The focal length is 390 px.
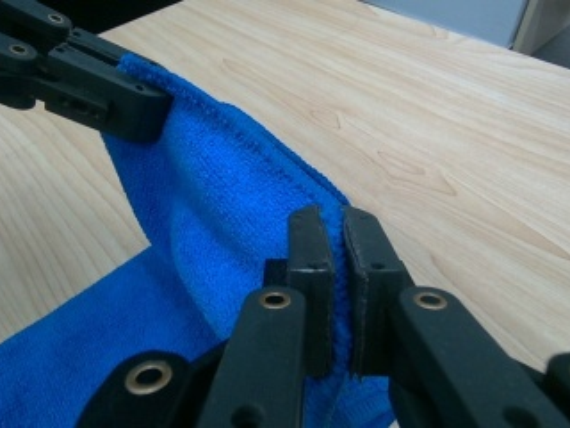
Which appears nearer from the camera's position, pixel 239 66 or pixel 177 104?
pixel 177 104

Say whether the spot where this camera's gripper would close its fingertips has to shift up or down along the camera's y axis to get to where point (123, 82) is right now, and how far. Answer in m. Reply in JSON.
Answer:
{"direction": "up", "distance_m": 0.052}

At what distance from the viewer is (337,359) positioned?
3.21 inches

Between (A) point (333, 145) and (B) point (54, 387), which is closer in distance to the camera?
(B) point (54, 387)

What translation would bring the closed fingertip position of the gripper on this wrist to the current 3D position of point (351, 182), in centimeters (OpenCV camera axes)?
(3.3, -2.7, 14.4)

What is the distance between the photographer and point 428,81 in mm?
324

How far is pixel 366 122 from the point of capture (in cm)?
29.6

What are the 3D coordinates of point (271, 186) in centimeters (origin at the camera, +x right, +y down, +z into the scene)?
(-0.4, -0.8, 11.1)

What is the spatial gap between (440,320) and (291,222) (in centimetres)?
4.2

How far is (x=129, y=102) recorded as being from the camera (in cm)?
13.3

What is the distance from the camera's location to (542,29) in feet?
4.328

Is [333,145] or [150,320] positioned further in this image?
[333,145]

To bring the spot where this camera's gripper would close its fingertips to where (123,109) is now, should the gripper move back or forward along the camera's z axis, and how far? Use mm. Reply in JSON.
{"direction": "forward", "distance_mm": 21}

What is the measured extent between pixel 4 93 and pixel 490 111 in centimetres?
30.1

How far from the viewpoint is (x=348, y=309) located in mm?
85

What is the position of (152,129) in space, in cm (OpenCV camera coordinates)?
(-4.6, -3.0, 13.6)

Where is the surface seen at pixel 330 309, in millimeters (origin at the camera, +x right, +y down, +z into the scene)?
(9, 19, 78)

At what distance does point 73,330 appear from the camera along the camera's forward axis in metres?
0.199

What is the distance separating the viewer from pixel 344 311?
3.35 inches

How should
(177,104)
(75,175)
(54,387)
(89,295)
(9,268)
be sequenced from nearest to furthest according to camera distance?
(177,104)
(54,387)
(89,295)
(9,268)
(75,175)

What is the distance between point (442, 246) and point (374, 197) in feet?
0.172

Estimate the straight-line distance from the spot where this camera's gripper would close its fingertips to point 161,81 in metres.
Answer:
0.078

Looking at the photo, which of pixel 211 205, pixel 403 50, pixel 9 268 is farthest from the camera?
pixel 403 50

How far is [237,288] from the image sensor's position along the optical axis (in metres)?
0.108

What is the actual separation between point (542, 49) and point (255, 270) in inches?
67.79

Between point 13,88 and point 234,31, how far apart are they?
32.9 centimetres

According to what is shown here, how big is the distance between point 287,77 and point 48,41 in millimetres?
228
